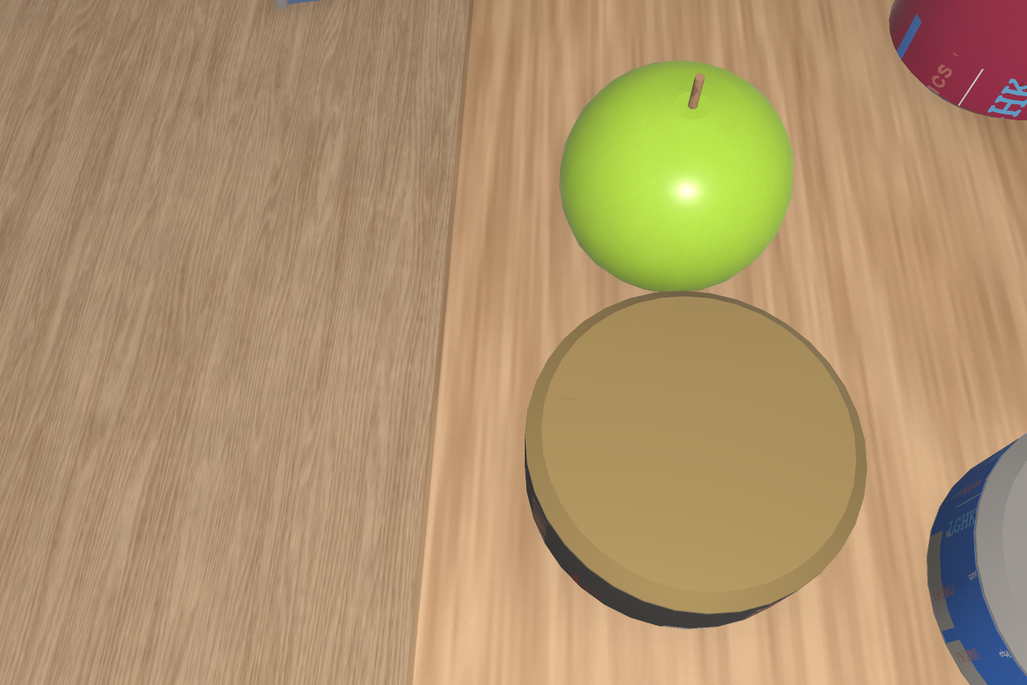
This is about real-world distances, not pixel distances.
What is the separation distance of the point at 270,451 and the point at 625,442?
0.922 m

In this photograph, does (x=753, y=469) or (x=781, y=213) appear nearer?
(x=753, y=469)

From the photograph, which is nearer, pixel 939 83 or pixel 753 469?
pixel 753 469

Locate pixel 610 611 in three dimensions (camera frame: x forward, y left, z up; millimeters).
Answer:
(220, -26, -71)

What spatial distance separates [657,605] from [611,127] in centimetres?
12.2

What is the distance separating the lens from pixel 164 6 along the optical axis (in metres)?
1.412

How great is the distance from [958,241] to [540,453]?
0.539ft

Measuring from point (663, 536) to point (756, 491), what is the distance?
25mm

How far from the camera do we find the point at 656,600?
7.50 inches

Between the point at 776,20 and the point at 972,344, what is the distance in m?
0.143

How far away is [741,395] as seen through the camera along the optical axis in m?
0.209

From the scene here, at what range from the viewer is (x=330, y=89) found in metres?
1.324

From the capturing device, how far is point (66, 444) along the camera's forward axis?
1063 mm

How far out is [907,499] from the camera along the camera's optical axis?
23.2 cm

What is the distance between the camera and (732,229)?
0.219 m

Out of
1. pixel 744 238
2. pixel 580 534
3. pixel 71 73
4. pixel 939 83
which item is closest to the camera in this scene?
pixel 580 534

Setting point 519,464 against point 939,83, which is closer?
point 519,464

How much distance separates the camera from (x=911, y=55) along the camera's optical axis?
292 millimetres

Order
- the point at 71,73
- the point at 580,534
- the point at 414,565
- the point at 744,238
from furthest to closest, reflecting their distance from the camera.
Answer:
the point at 71,73 → the point at 414,565 → the point at 744,238 → the point at 580,534

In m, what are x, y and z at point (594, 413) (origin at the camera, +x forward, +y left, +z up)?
(0.208, -0.020, -0.018)

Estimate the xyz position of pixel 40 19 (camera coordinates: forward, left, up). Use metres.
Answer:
(1.401, 0.798, 0.545)

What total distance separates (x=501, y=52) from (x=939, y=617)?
23.2 centimetres

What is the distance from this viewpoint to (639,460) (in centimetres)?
20.2
